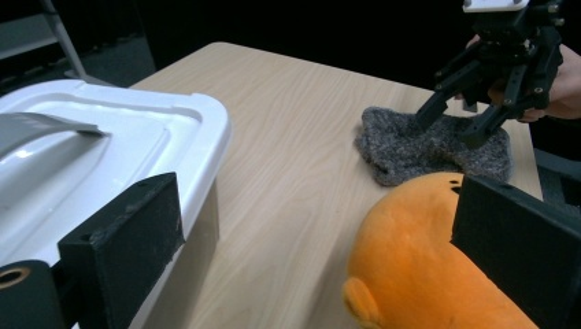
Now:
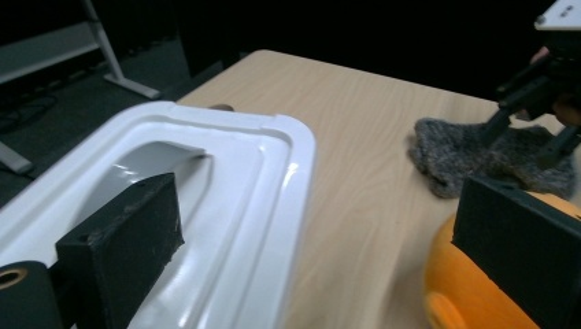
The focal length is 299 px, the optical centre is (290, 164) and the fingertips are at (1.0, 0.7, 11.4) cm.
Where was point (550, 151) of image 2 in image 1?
[474, 129]
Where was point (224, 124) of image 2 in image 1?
[134, 103]
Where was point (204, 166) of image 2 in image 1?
[101, 144]
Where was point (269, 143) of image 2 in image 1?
[180, 122]
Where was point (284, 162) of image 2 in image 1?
[190, 140]
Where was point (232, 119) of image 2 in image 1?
[144, 99]
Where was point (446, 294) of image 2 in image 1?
[362, 278]
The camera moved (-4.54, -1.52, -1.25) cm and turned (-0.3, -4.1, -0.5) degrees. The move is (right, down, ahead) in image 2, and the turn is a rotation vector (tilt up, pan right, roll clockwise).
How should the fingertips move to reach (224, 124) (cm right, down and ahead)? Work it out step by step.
Same point in image 1: (134, 103)
Lens distortion: small
With the camera's turn undone = (134, 103) rotated by (0.3, 4.1, 0.5) degrees = (161, 102)
Disparity in x = 161 − 224 = -63 px
Pixels from centre = 161 − 290 = -129 px
Depth = (focal length × move right − pixels from centre × move ahead) ÷ disparity = (299 × (-4.54) − (-129) × (-1.25)) ÷ (-63) = (-1357.46 − 161.25) ÷ (-63) = -1518.71 ÷ (-63) = 24.1 cm
Right of the camera = (x − centre x) × depth ÷ focal length = (224 − 290) × 24.1 ÷ 299 = -5.3 cm
Down from the camera = (y − centre y) × depth ÷ focal length = (124 − 164) × 24.1 ÷ 299 = -3.2 cm
Offset = (right, down, depth) − fingertips = (-5.3, -3.2, 24.1) − (1.0, 0.7, 11.4) = (-6.3, -3.9, 12.7) cm
Would closing now pinch that exact spot? no
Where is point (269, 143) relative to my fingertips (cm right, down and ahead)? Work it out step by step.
Same point in image 1: (180, 122)
Lens distortion: small
With the camera's turn undone = (180, 122) rotated by (0.3, 4.1, 0.5) degrees = (204, 121)
Disparity in x = 204 − 269 = -65 px
Pixels from centre = 204 − 290 = -86 px
Depth = (focal length × move right − pixels from centre × move ahead) ÷ disparity = (299 × (-4.54) − (-86) × (-1.25)) ÷ (-65) = (-1357.46 − 107.5) ÷ (-65) = -1464.96 ÷ (-65) = 22.5 cm
Right of the camera = (x − centre x) × depth ÷ focal length = (269 − 290) × 22.5 ÷ 299 = -1.6 cm
Down from the camera = (y − centre y) × depth ÷ focal length = (143 − 164) × 22.5 ÷ 299 = -1.6 cm
Offset = (right, down, depth) − fingertips = (-1.6, -1.6, 22.5) − (1.0, 0.7, 11.4) = (-2.6, -2.3, 11.1) cm
Would closing now pinch that exact spot? no
